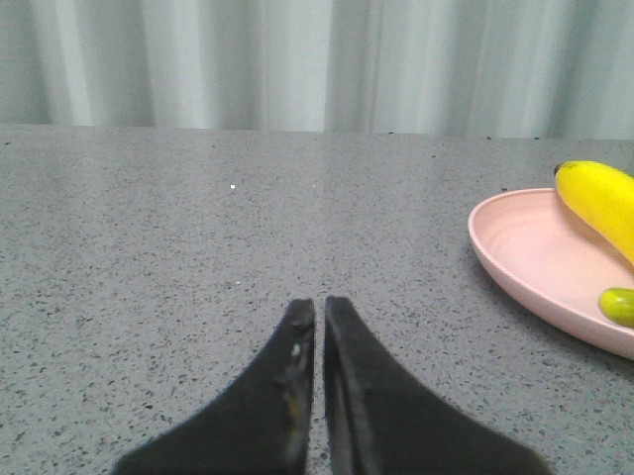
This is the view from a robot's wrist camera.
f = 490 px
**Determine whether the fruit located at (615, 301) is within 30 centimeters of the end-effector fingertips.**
Yep.

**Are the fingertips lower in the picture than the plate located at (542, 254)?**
Yep.

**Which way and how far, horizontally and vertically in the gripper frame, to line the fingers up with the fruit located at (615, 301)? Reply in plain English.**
The sideways and vertical offset from the gripper's axis to the fruit located at (615, 301) is 13.8 centimeters right and 4.3 centimeters down.

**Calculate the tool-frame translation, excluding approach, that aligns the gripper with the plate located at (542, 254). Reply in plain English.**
To center the plate located at (542, 254) on the tool axis, the gripper moves 16.0 centimeters right and 7.3 centimeters down.

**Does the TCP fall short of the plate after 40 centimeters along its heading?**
Nope.

